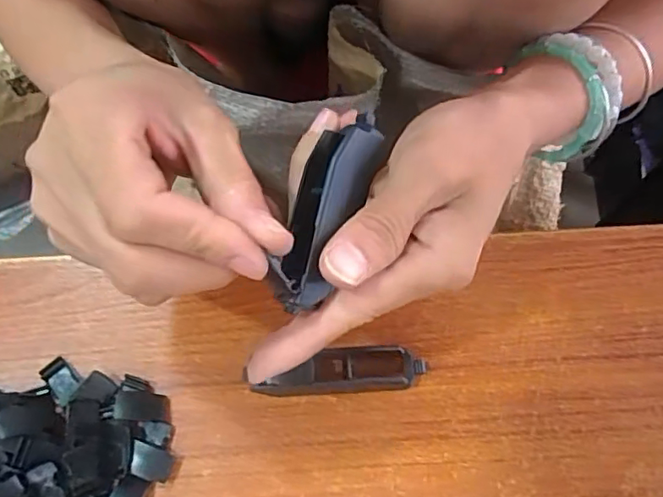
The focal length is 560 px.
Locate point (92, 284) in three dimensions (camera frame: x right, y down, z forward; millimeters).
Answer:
(-112, 17, 263)

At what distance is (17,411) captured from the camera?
0.760ft

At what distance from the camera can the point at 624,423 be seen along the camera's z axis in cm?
24.5

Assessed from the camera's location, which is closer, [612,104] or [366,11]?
[612,104]

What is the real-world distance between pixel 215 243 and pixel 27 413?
13.3cm

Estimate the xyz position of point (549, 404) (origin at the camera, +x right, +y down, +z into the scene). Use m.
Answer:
(0.095, 0.068, 0.247)

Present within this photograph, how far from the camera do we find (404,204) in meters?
0.187

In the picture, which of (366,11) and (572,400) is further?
(366,11)

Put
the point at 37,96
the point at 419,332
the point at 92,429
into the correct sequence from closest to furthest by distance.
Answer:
the point at 92,429 < the point at 419,332 < the point at 37,96

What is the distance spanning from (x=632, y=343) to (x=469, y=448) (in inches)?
3.57

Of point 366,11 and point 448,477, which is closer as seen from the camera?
point 448,477

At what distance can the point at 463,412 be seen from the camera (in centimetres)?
24.6

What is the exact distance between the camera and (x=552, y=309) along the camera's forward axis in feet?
0.865

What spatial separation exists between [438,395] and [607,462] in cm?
7.5

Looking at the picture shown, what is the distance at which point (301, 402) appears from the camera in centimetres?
24.7

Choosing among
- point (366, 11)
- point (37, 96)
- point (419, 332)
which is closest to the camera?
point (419, 332)

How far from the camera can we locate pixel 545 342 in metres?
0.258

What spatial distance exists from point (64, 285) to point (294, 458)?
5.25 inches

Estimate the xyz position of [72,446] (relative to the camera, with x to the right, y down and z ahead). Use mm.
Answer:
(-104, 80, 227)

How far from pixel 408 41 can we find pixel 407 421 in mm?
221

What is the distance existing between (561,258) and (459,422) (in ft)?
0.311

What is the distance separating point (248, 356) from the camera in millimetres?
255

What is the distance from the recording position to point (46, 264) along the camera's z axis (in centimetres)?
26.8
